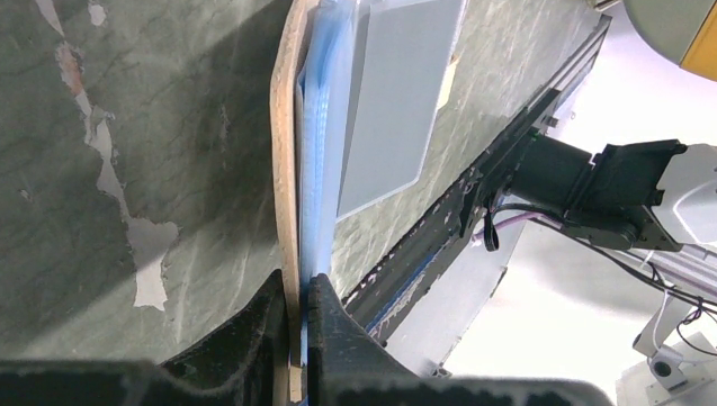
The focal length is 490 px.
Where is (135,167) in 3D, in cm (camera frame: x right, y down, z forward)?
(-5.6, -0.9, 11.8)

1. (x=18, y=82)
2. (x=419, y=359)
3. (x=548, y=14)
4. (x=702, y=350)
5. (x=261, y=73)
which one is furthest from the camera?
(x=702, y=350)

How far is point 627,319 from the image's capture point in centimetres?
104.9

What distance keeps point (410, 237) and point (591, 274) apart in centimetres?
90.0

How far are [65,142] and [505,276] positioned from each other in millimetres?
1117

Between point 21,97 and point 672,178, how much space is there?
0.417m

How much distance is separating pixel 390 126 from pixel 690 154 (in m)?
0.293

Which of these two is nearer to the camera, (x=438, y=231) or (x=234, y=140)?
(x=234, y=140)

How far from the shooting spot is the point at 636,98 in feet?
2.201

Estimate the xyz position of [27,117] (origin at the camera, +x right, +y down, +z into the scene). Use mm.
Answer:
(-65, -17, 91)

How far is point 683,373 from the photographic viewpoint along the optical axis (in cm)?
81.0

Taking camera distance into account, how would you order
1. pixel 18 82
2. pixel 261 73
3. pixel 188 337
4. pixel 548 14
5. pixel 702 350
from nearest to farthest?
pixel 18 82, pixel 261 73, pixel 188 337, pixel 548 14, pixel 702 350

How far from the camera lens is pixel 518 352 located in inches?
42.23

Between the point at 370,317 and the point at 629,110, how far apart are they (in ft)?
1.747

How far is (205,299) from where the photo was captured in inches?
6.61

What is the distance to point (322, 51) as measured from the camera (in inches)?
5.75

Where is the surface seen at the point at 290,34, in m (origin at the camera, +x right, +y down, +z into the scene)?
(-0.020, -0.048, 0.140)

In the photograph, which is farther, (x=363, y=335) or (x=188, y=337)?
(x=188, y=337)

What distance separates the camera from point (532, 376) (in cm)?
105.1

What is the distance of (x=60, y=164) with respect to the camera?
0.101 m

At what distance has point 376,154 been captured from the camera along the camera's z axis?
212mm

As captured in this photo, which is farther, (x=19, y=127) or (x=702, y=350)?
(x=702, y=350)

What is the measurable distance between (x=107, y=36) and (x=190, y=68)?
2.4 centimetres
